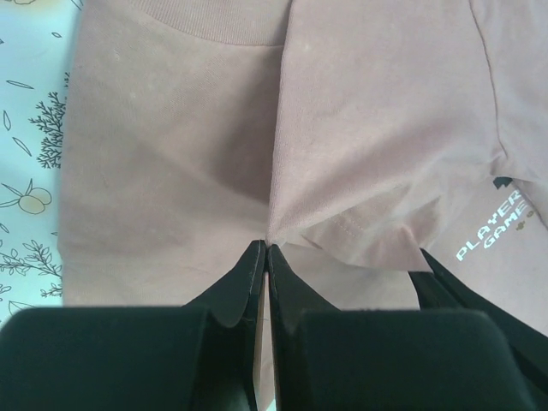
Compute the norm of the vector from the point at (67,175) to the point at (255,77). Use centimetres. 10.4
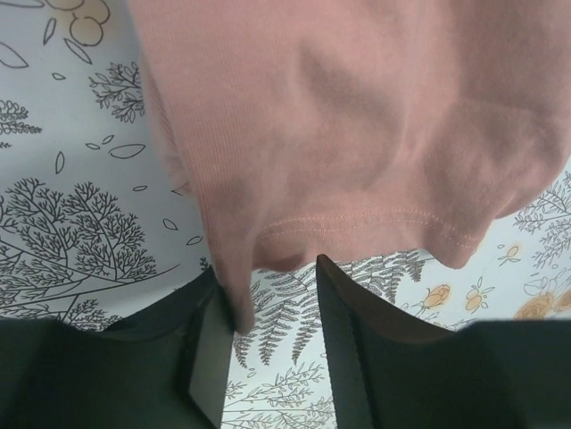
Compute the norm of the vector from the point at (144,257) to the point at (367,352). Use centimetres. 10.2
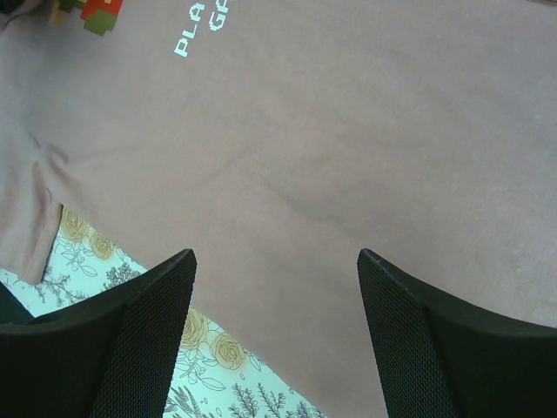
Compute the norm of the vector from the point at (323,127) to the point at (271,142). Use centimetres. 3.6
